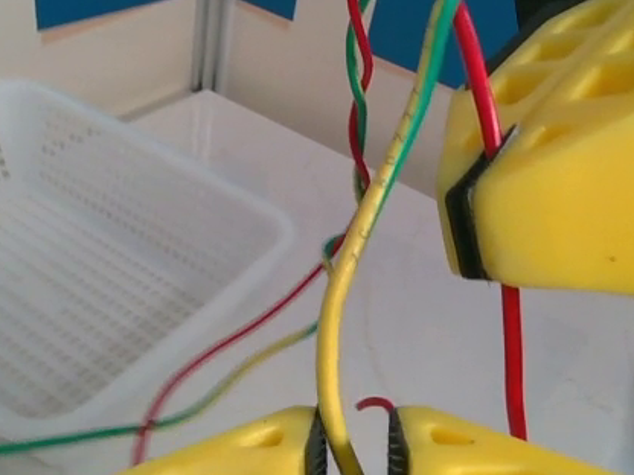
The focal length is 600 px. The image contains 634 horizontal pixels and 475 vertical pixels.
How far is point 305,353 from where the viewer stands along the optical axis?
52.6 cm

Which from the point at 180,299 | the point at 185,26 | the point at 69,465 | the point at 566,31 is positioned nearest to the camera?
the point at 566,31

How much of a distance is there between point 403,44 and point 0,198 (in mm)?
481

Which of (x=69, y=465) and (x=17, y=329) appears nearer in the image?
(x=69, y=465)

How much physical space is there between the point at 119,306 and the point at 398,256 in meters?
0.290

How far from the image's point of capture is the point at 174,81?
864 mm

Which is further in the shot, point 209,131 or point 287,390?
point 209,131

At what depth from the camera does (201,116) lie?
2.651 ft

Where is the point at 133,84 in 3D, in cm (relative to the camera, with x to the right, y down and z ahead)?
(-24.1, -20.2, 79.2)

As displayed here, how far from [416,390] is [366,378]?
0.044m

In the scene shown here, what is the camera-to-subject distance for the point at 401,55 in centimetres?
73.7

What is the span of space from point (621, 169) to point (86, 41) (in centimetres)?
72.1

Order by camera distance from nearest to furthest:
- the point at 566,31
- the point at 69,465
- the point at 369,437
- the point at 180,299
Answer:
the point at 566,31
the point at 69,465
the point at 369,437
the point at 180,299

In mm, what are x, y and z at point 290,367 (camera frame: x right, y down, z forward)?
(-22, 109, 511)

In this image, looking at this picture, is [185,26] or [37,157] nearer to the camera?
[37,157]

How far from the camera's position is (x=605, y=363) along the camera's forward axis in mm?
580

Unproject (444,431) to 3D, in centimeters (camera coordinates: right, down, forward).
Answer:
(1.7, 2.6, 8.2)

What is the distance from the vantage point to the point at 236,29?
0.848 metres

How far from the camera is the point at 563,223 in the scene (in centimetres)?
7.8

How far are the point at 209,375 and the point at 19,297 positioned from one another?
173 mm

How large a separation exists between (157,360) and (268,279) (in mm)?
224

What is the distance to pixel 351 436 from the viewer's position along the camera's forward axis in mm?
471

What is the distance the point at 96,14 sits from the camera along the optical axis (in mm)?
685
